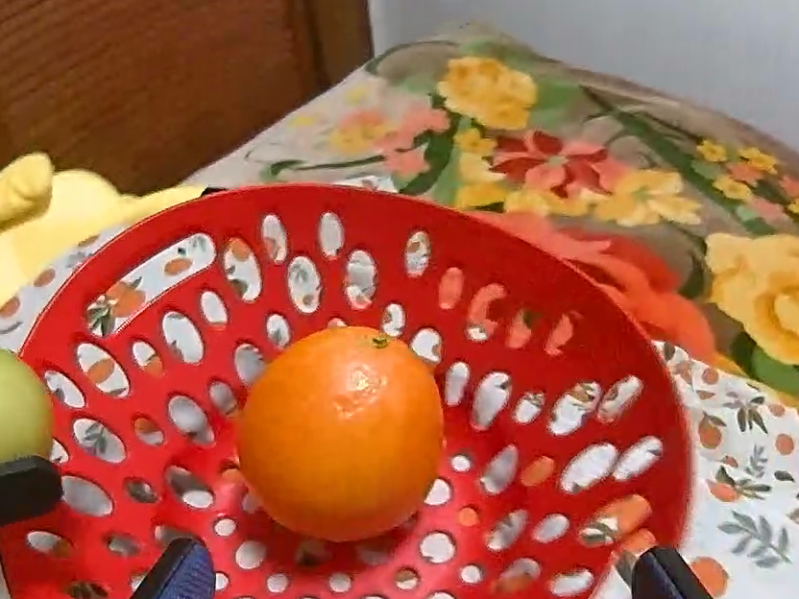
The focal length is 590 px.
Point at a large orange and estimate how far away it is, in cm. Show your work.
Location: (344, 432)
Edge pixels: (293, 532), (391, 338)
Size in the image = sqrt((391 - 293)^2 + (532 - 338)^2) = 217 px
Physical size ≈ 8.0 cm
Depth = focal length * physical size / size in the image = 590 * 8.0 / 217 = 21.8 cm
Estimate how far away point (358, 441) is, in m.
0.198
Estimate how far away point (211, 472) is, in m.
0.263
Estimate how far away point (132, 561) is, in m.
0.202
